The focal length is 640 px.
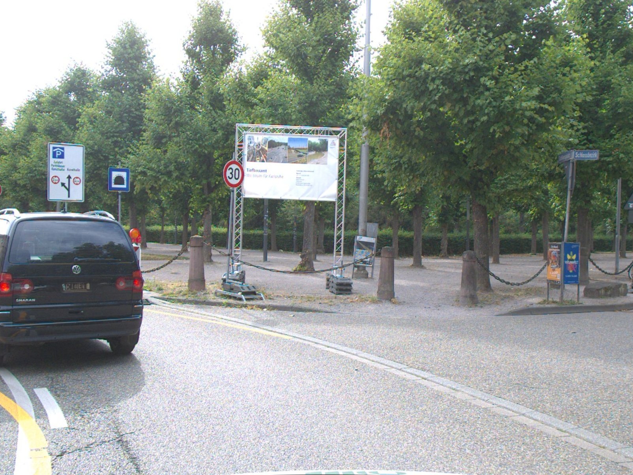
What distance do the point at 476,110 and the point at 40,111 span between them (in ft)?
115

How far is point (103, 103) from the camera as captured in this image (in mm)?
37013

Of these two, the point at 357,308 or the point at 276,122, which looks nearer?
the point at 357,308

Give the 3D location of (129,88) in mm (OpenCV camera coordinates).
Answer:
(-9358, -7082, 31942)

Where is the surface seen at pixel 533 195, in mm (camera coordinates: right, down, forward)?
(11937, -2212, 35000)

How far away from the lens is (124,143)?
30.9 metres

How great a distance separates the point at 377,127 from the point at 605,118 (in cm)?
971

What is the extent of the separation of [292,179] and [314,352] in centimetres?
803

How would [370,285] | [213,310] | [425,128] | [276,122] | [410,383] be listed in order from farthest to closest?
[276,122]
[370,285]
[425,128]
[213,310]
[410,383]

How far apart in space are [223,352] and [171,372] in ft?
4.40

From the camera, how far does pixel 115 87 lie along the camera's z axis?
104 ft

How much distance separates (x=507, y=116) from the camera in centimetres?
1374

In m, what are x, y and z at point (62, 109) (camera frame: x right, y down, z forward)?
(-14.38, -6.92, 36.25)

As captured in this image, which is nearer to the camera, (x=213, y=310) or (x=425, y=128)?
(x=213, y=310)

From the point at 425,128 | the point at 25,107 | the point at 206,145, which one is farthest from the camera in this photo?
the point at 25,107

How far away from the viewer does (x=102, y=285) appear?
7.05 meters

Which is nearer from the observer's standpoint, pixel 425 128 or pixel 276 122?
pixel 425 128

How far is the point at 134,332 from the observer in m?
7.18

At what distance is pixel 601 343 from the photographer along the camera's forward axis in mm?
9146

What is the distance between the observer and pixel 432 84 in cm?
1411

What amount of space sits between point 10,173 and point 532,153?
35695mm

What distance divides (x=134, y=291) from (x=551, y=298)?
10273mm

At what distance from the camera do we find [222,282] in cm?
1705
